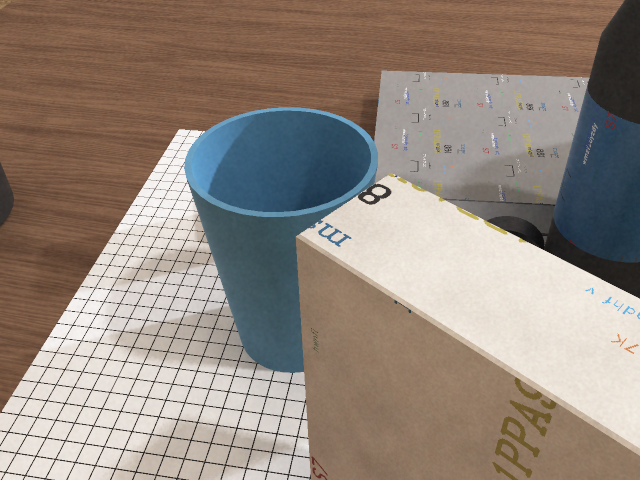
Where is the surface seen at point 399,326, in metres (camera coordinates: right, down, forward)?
(0.018, 0.020, 0.154)

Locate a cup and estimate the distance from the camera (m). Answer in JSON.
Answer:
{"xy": [273, 179], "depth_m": 0.326}

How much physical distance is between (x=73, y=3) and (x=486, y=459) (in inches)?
27.17

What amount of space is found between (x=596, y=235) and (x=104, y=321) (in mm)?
257

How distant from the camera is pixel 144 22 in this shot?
2.159 feet

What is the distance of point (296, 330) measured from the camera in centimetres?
30.2

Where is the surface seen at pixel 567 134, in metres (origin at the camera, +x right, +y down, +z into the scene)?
(0.165, -0.070, 0.441)

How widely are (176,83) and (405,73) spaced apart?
7.61 inches

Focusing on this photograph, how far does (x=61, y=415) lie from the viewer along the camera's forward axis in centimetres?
31.3

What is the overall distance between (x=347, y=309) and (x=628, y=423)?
69 mm

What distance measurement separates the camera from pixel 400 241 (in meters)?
0.164

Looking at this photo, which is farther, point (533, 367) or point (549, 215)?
point (549, 215)

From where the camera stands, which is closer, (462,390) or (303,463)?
(462,390)

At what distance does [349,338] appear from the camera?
17.3cm

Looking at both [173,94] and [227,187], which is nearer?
[227,187]

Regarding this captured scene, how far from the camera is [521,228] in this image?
0.350 m

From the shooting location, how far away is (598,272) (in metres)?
0.334

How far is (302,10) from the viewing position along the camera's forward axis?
26.43 inches
